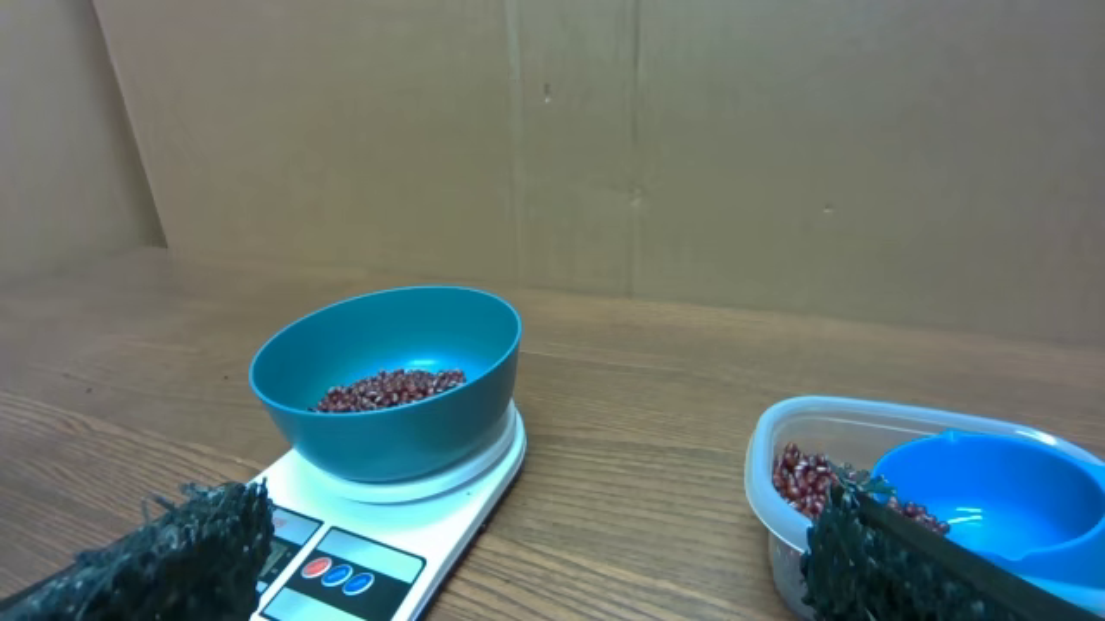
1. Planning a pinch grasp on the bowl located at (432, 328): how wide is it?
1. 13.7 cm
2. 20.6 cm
1. 13.7 cm
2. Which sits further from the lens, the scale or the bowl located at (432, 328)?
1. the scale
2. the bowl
2. the bowl
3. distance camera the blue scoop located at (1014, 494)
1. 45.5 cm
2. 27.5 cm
2. 27.5 cm
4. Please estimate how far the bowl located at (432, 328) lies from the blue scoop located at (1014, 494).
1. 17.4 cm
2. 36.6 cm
2. 36.6 cm
